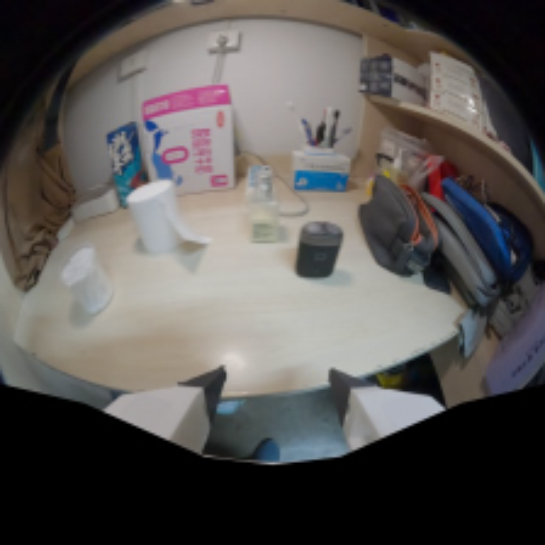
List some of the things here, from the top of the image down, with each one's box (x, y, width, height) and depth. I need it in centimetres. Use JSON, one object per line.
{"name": "pink and white box", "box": [141, 85, 95, 110], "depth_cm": 39.1}
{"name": "blue snack package", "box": [107, 122, 41, 85], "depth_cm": 33.6}
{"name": "blue and white box", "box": [292, 148, 58, 44], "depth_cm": 46.7}
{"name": "clear plastic bottle", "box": [251, 168, 29, 75], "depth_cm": 30.4}
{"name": "gray pouch", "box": [360, 175, 78, 102], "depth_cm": 27.5}
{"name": "white paper roll", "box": [127, 180, 82, 73], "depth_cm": 29.3}

